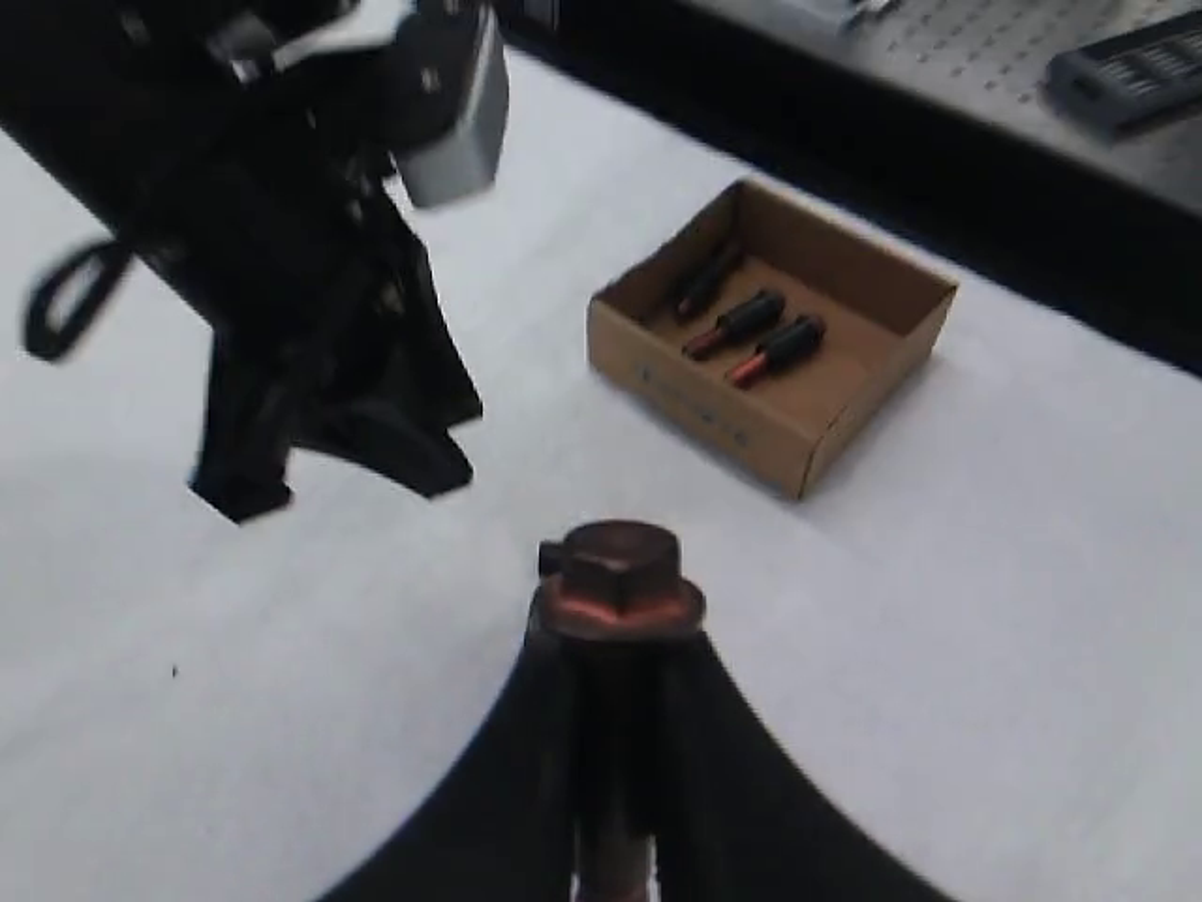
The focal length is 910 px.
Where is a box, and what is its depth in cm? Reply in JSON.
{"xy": [785, 427], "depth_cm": 43.4}
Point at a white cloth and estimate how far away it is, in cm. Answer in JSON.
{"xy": [962, 630], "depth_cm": 42.7}
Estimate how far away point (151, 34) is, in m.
0.222
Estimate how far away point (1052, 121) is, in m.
0.571
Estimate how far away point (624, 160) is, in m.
0.618
